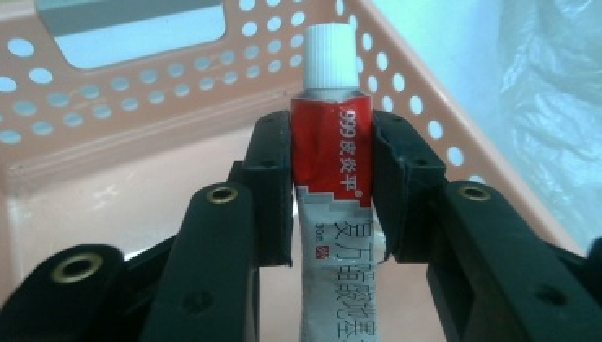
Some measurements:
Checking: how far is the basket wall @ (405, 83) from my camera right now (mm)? 162
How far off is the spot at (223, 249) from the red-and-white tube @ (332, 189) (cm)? 3.9
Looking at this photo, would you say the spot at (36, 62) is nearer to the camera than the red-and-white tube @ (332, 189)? No.
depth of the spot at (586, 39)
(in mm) 293
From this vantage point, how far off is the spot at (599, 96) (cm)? 26.2
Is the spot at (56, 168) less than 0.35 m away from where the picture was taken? Yes.
